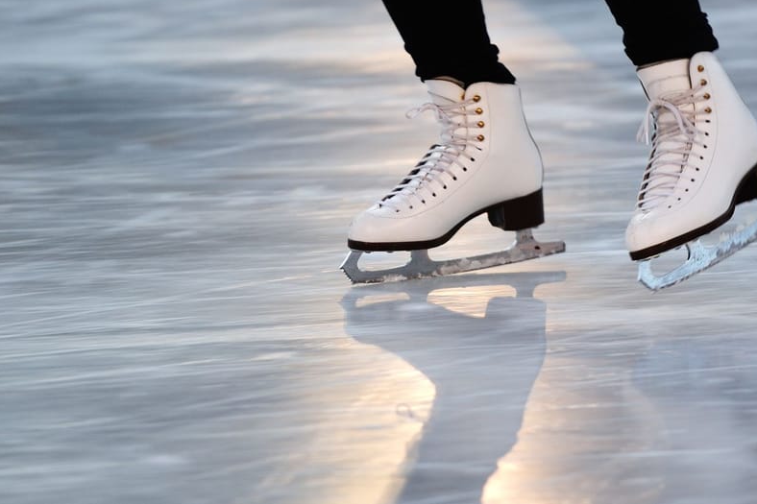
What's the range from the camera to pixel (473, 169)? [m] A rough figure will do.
3.48 m.
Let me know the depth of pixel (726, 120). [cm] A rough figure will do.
336 cm.
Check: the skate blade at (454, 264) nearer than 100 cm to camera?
No.
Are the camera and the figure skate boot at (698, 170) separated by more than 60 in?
Yes.
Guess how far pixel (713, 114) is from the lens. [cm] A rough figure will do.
336 cm.
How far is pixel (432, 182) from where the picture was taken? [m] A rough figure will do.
3.48 m.
